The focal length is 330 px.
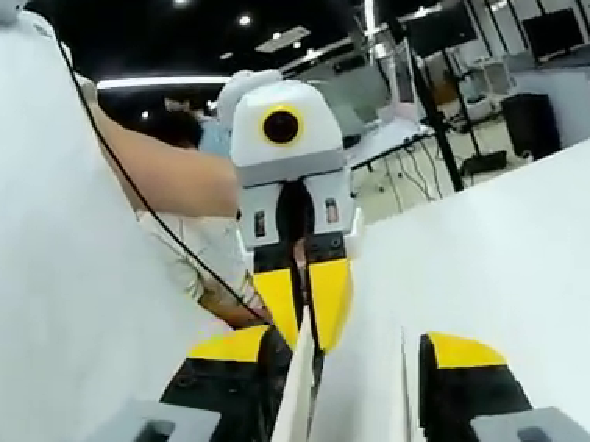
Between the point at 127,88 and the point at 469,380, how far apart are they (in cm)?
486.0

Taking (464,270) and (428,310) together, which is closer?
(428,310)

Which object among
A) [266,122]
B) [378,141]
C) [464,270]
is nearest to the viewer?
[266,122]

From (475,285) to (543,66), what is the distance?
2536mm

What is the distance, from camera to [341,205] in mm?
199

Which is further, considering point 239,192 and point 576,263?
point 576,263

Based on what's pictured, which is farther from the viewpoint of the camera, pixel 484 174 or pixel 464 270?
pixel 484 174

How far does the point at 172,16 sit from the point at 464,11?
3136mm

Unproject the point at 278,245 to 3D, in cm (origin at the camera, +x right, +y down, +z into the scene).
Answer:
(-0.9, 1.4, 18.5)

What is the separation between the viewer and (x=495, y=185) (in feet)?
1.99

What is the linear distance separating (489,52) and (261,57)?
12.963 feet

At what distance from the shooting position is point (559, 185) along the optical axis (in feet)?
1.52

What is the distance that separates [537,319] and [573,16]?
3.16m

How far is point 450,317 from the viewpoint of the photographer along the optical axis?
359mm

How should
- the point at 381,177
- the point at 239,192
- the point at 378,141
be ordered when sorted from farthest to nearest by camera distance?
the point at 381,177, the point at 378,141, the point at 239,192

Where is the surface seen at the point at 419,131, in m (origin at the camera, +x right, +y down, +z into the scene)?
(0.318, -0.227, 0.783)

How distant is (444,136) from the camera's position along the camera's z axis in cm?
91.3

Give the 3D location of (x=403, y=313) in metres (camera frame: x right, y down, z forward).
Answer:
(0.142, 0.127, 0.416)

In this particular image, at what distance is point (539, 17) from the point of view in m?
1.81

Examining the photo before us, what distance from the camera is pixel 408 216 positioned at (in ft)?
2.25

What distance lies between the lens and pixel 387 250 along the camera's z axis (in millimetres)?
592

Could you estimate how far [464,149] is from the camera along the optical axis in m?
3.20

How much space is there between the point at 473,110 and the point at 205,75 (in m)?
4.10
